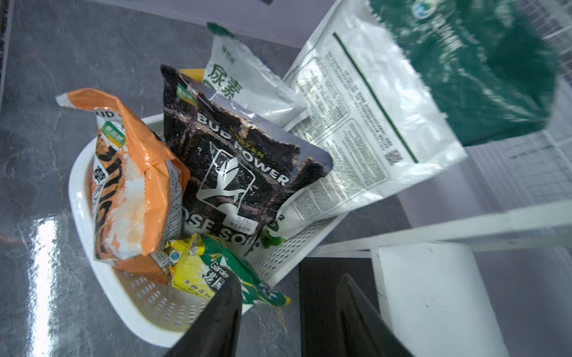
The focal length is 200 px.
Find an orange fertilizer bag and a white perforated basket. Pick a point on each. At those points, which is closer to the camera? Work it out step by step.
Orange fertilizer bag: at (140, 177), depth ≈ 15.6 cm
White perforated basket: at (158, 310), depth ≈ 20.6 cm
Compare the depths: 15.6 < 20.6
Answer: orange fertilizer bag
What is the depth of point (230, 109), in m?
0.178
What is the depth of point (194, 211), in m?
0.234
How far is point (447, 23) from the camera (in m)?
0.176
